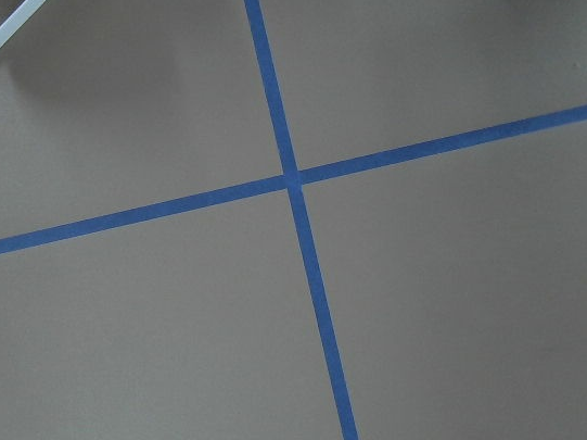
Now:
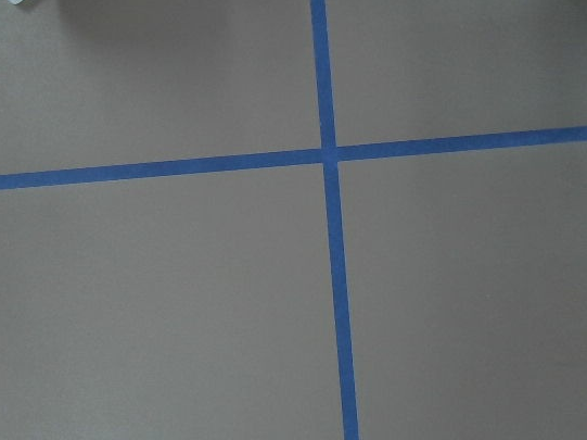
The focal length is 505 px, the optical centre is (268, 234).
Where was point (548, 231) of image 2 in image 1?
[513, 223]
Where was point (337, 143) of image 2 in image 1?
[299, 167]
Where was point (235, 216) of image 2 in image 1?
[210, 252]
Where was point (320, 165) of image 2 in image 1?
[285, 191]
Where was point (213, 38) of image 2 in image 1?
[164, 84]
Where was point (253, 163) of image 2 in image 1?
[220, 198]
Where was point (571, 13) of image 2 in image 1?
[504, 11]
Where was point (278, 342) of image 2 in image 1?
[269, 368]
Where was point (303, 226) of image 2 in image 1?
[277, 252]
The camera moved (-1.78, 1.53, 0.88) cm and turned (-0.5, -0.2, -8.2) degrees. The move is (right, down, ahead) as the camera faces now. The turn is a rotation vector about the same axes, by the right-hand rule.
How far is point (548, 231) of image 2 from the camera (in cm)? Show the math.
Same point in image 1: (513, 223)
Lens distortion: small
Without the rotation = (513, 223) rotated by (0.5, 0.2, 8.2) degrees = (515, 254)
Shift in x = 515 - 548 = -33 px
Pixels from centre = 515 - 268 = 247 px
Depth = (focal length * move right - pixels from centre * move ahead) / shift = (505 * (-1.78) - 247 * 0.88) / (-33) = (-898.9 - 217.36) / (-33) = -1116.26 / (-33) = 33.8 cm
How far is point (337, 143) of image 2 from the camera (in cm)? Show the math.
Same point in image 1: (299, 167)
Lens distortion: small
Without the rotation = (299, 167) rotated by (0.5, 0.2, 8.2) degrees = (310, 168)
Shift in x = 310 - 337 = -27 px
Pixels from centre = 310 - 268 = 42 px
Depth = (focal length * move right - pixels from centre * move ahead) / shift = (505 * (-1.78) - 42 * 0.88) / (-27) = (-898.9 - 36.96) / (-27) = -935.86 / (-27) = 34.7 cm
